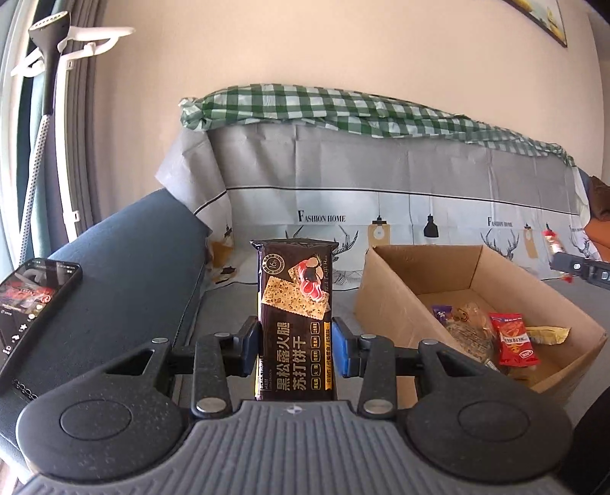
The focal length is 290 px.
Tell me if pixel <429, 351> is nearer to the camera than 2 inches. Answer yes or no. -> no
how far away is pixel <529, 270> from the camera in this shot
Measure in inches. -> 27.0 inches
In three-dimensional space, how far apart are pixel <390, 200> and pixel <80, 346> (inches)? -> 28.8 inches
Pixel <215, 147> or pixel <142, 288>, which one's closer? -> pixel <142, 288>
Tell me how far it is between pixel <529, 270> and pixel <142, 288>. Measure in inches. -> 39.7 inches
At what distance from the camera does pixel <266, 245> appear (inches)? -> 5.9 inches
